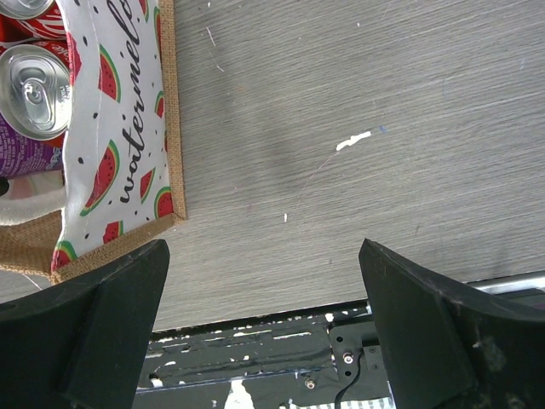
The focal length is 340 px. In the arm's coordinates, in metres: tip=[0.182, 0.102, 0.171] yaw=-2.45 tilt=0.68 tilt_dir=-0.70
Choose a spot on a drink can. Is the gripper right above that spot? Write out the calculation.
Drink can: pixel (35, 76)
Where the gripper would land: (292, 191)
Offset right in the picture ≈ -0.141 m
Offset up in the picture ≈ 0.085 m
Picture right, in the arm's axes = (cos(yaw), sin(yaw)) = (cos(-2.45), sin(-2.45)) = (-0.770, -0.638)
Picture up, in the arm's axes = (-sin(yaw), cos(yaw)) = (0.638, -0.770)
Move = offset right · picture right + offset up · picture up = -0.141 · (-0.770, -0.638) + 0.085 · (0.638, -0.770) = (0.163, 0.025) m
Target = tip + move = (0.182, 0.102) + (0.163, 0.025) = (0.345, 0.127) m
Length of the move = √(0.163² + 0.025²) = 0.165 m
Lined up (within 0.02 m)? 0.165 ≥ 0.02, so no
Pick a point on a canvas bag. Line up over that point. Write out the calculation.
Canvas bag: pixel (123, 179)
Where the gripper would land: (292, 191)
Offset right in the picture ≈ -0.107 m
Offset up in the picture ≈ 0.021 m
Picture right, in the arm's axes = (cos(yaw), sin(yaw)) = (cos(-2.45), sin(-2.45)) = (-0.770, -0.638)
Picture up, in the arm's axes = (-sin(yaw), cos(yaw)) = (0.638, -0.770)
Move = offset right · picture right + offset up · picture up = -0.107 · (-0.770, -0.638) + 0.021 · (0.638, -0.770) = (0.096, 0.052) m
Target = tip + move = (0.182, 0.102) + (0.096, 0.052) = (0.278, 0.154) m
Length of the move = √(0.096² + 0.052²) = 0.109 m
Lined up already (within 0.02 m)? 0.109 ≥ 0.02, so no
